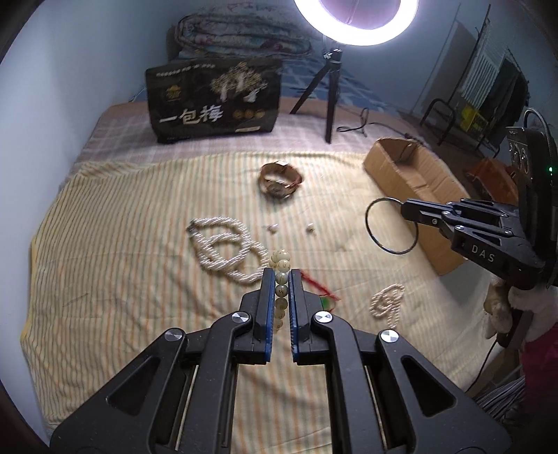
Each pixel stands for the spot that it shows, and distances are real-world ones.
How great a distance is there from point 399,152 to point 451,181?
134 mm

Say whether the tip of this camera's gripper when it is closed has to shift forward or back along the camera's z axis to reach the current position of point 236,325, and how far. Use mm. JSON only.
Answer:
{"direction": "back", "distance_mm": 61}

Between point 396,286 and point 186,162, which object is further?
point 186,162

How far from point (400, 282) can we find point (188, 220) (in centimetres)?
29.8

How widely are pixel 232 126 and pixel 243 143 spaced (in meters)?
0.040

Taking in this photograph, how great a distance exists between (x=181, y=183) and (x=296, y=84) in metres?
0.615

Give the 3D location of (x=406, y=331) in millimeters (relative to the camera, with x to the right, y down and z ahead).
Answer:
(165, 144, 216)

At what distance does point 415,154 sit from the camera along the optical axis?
1.345ft

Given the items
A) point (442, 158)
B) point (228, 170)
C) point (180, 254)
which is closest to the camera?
point (180, 254)

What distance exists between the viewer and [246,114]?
1.161ft

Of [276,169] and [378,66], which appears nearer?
[276,169]

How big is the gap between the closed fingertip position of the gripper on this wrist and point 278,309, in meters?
0.021

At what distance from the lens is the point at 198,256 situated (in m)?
0.233

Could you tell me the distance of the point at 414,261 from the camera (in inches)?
11.13

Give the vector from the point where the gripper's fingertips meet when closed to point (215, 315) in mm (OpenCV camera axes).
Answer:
(-66, 63, 69)

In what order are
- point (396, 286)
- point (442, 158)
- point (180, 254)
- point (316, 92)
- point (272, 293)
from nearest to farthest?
1. point (272, 293)
2. point (180, 254)
3. point (396, 286)
4. point (316, 92)
5. point (442, 158)

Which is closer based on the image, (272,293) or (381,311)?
(272,293)

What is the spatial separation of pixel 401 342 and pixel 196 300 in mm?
201

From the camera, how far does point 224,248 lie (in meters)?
0.247

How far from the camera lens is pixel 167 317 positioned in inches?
7.33

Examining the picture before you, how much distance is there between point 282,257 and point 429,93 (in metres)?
2.526

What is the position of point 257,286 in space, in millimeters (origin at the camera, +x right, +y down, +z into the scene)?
(-24, 72, 230)

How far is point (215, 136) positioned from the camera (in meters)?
0.371

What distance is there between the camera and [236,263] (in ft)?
0.778

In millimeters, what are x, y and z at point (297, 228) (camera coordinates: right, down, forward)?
(24, 10, 281)

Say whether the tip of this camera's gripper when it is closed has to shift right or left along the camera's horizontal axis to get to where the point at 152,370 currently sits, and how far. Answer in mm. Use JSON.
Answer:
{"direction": "left", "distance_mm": 40}

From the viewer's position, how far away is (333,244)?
0.275 metres
